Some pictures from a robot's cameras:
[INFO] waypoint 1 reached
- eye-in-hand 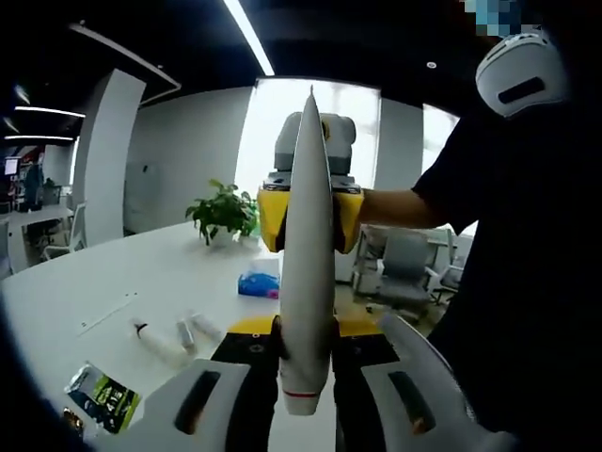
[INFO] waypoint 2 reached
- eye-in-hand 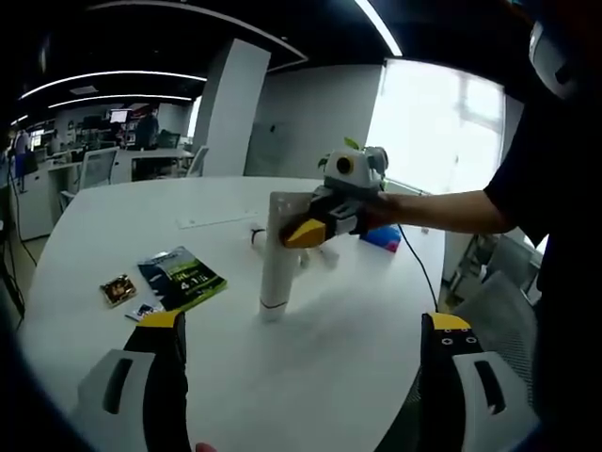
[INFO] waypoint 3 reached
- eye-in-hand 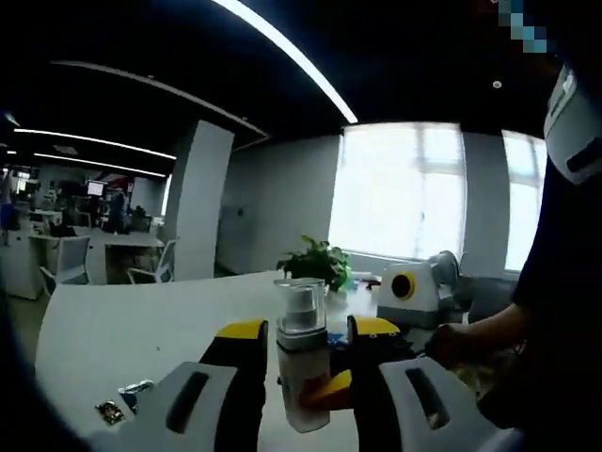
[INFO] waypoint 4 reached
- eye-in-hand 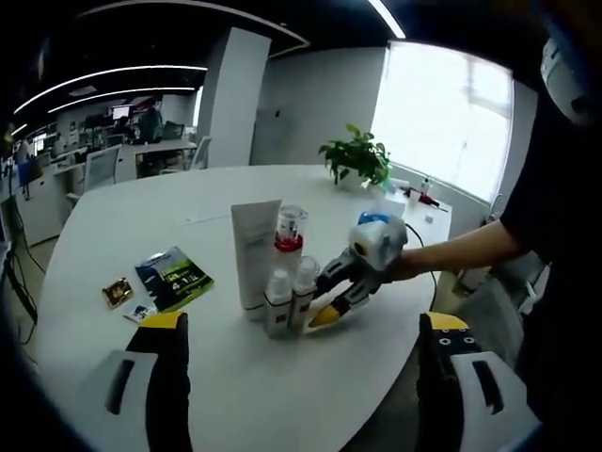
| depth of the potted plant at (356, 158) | 95 cm |
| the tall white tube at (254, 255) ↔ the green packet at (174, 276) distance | 21 cm |
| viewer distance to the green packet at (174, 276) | 30 cm |
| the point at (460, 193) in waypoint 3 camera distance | 184 cm |
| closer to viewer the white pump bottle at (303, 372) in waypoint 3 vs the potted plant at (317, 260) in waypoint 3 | the white pump bottle |
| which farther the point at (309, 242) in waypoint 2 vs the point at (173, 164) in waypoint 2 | the point at (173, 164) in waypoint 2 |
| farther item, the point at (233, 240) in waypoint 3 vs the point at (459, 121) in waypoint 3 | the point at (233, 240) in waypoint 3 |
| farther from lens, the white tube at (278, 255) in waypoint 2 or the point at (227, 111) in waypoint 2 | the point at (227, 111) in waypoint 2 |
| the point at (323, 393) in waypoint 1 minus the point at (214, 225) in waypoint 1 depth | -67 cm |
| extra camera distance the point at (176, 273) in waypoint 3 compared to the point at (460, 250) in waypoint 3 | 66 cm |
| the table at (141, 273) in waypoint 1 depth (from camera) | 54 cm |
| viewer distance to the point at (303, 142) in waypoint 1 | 10 cm |
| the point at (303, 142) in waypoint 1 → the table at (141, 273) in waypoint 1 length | 78 cm |
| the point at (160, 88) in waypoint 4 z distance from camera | 358 cm |
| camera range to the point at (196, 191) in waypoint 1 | 251 cm |
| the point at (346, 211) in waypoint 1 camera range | 10 cm |
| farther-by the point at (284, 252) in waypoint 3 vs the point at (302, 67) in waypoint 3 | 166 cm |
